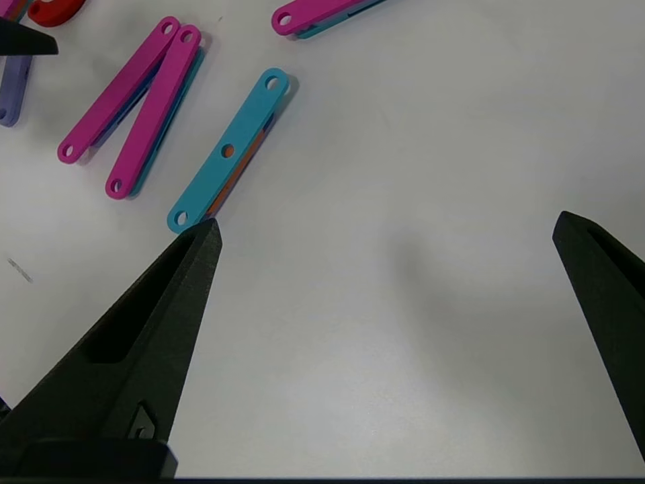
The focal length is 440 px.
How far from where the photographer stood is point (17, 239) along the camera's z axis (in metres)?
0.340

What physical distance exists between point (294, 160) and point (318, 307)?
0.297ft

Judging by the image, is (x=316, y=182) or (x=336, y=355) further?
(x=316, y=182)

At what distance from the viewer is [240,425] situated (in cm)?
24.3

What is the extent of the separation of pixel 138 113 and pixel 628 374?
1.021 feet

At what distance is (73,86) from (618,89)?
374mm

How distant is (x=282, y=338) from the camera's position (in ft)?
0.806

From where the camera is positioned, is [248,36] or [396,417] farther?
[248,36]

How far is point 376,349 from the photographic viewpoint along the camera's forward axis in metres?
0.225

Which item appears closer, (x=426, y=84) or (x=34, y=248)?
(x=426, y=84)

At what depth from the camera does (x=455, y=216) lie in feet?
0.742

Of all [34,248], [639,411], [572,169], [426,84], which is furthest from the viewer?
[34,248]

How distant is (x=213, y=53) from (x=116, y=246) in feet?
0.486

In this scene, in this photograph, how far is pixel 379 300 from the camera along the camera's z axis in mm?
231

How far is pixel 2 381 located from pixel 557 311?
358 mm

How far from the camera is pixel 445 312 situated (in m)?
0.217

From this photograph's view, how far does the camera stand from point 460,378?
208mm

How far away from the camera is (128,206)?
30.7 cm

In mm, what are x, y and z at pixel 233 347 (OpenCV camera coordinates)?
(-51, 61, 255)

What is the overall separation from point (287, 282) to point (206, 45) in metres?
0.184

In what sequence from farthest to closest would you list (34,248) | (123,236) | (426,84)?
1. (34,248)
2. (123,236)
3. (426,84)

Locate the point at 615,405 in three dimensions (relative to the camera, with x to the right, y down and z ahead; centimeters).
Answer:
(13.0, 7.2, 18.3)

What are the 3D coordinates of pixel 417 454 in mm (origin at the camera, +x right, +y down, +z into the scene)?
(46, 103, 207)
